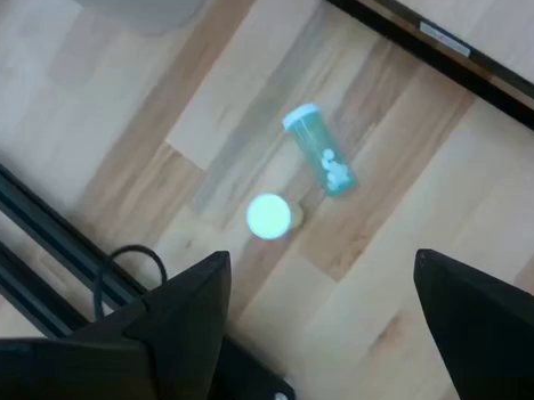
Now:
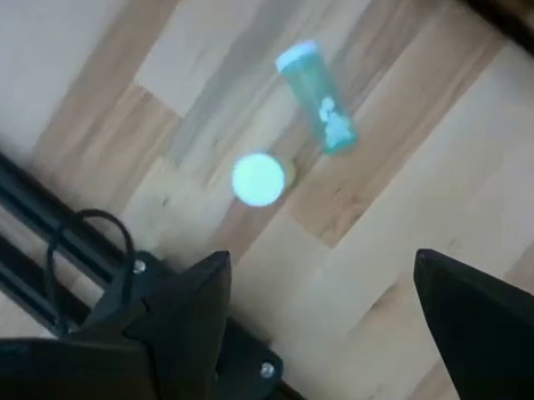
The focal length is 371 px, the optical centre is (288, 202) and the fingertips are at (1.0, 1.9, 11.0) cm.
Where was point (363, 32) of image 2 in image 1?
[356, 94]
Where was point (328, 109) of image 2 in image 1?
[329, 159]
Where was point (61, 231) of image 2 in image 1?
[101, 278]
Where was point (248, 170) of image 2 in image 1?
[261, 207]
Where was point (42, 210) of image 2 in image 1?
[81, 254]
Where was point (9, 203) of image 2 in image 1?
[52, 247]
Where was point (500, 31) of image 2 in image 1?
[469, 90]
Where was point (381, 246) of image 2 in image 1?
[383, 278]
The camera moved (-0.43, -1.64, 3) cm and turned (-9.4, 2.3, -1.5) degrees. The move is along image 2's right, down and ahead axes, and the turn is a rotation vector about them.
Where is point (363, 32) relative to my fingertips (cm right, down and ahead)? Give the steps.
Match in image 1: (356, 94)
Lens distortion: small
With the camera's turn undone = (356, 94) rotated by (9.4, -2.3, 1.5) degrees = (348, 27)
Disparity in x = 348 - 363 = -15 px
Pixels from centre = 348 - 288 = 60 px
Depth = (focal length · move right - pixels from centre · move ahead) / disparity = (371 · (-0.43) - 60 · 3) / (-15) = (-159.53 - 180) / (-15) = -339.53 / (-15) = 22.6 cm
Right of the camera = (x - centre x) · depth / focal length = (363 - 288) · 22.6 / 371 = 4.6 cm
Down from the camera = (y - centre y) · depth / focal length = (32 - 202) · 22.6 / 371 = -10.4 cm
Offset = (right, down, depth) - fingertips = (4.6, -10.4, 22.6) - (1.0, 1.9, 11.0) = (3.6, -12.3, 11.6) cm
Would closing now pinch that exact spot? no
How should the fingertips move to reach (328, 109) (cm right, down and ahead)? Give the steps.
Match in image 1: (329, 159)
Lens distortion: small, but the point shifts too little to triangulate reliably
Depth by eye ≈ 22.1 cm
Right of the camera = (x - centre x) · depth / focal length = (328 - 288) · 22.1 / 371 = 2.4 cm
Down from the camera = (y - centre y) · depth / focal length = (109 - 202) · 22.1 / 371 = -5.5 cm
Offset = (right, down, depth) - fingertips = (2.4, -5.5, 22.1) - (1.0, 1.9, 11.0) = (1.4, -7.4, 11.1) cm
Would closing now pinch that exact spot? no
